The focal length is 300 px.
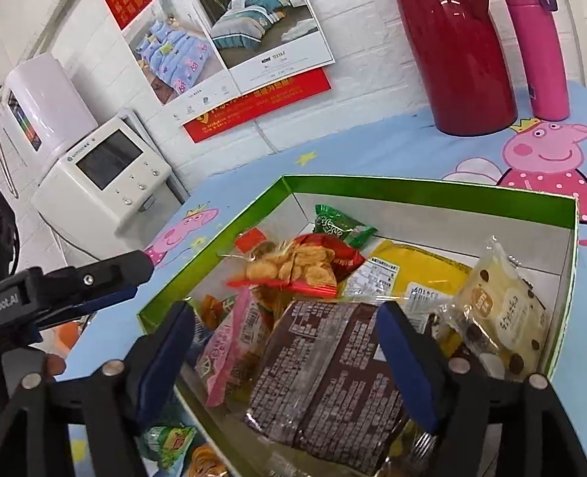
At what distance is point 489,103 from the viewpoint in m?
0.302

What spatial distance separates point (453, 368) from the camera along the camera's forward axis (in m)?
0.072

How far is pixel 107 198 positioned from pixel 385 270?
0.622 m

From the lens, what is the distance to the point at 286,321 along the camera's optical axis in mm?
162

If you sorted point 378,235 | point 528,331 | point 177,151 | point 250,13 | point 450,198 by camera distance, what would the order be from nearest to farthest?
point 528,331 < point 450,198 < point 378,235 < point 250,13 < point 177,151

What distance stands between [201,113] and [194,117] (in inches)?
0.91

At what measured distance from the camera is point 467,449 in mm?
45

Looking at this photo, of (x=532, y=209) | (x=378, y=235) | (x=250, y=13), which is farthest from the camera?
(x=250, y=13)

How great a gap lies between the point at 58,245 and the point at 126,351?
818 mm

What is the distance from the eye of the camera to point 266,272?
22.7 cm

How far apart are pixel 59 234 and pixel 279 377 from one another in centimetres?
96.9

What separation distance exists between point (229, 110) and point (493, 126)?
1.589 feet

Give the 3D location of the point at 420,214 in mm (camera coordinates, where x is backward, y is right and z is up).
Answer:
(-222, 99, 18)

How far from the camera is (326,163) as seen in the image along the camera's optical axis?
1.554 ft

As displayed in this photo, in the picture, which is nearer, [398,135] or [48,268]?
[398,135]

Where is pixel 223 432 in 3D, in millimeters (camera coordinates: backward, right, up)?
(-135, -36, -104)

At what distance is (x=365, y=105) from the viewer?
19.53 inches

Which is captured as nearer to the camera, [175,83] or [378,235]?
[378,235]

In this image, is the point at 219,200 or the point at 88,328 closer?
the point at 88,328

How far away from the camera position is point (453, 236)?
0.692ft

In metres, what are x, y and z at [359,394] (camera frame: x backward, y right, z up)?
(-0.116, 0.029, -0.067)

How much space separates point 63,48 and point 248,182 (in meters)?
0.720

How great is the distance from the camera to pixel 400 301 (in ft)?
0.552
